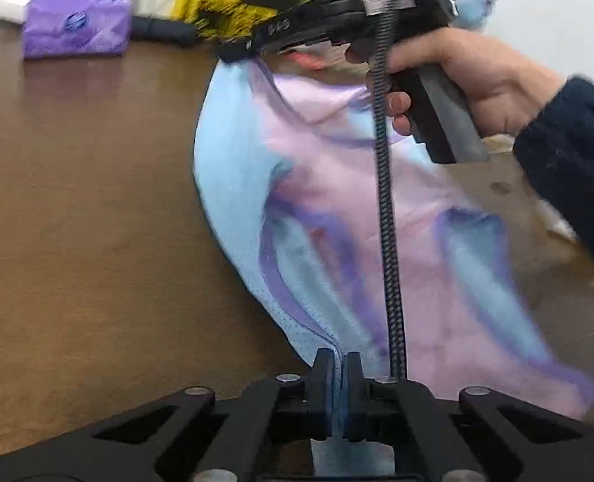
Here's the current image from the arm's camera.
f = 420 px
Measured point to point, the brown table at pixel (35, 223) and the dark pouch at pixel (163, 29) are 44 cm apart.
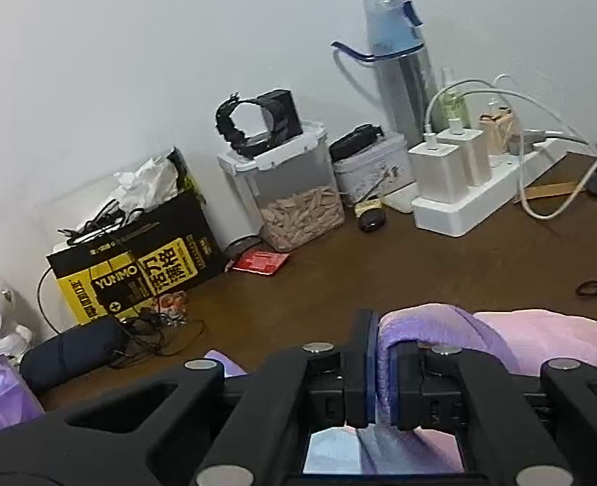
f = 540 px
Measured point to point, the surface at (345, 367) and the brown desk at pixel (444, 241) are 47 cm apart.
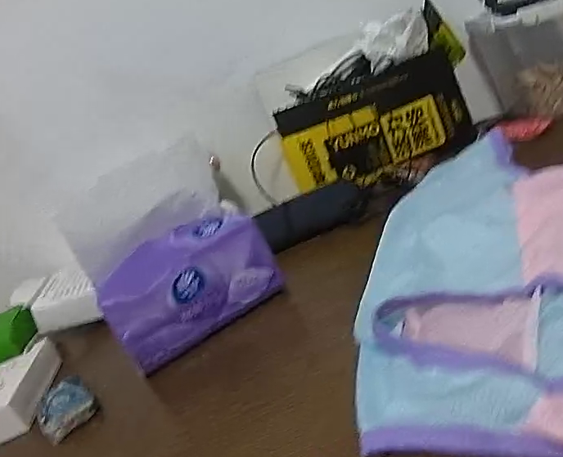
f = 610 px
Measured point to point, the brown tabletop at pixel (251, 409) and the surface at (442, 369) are 13 cm apart.
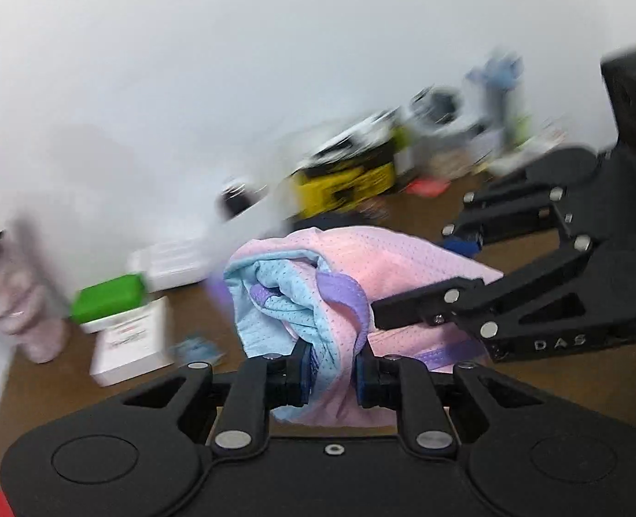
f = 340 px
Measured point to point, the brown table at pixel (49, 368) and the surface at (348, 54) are 79 cm apart.
